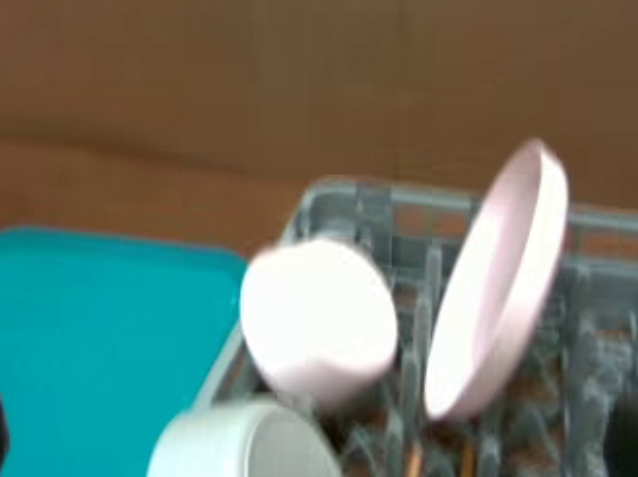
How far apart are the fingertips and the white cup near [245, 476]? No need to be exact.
Around 22 cm, I'd say.
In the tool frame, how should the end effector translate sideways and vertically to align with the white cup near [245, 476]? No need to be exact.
It's 3 cm left and 17 cm down in the gripper's frame.
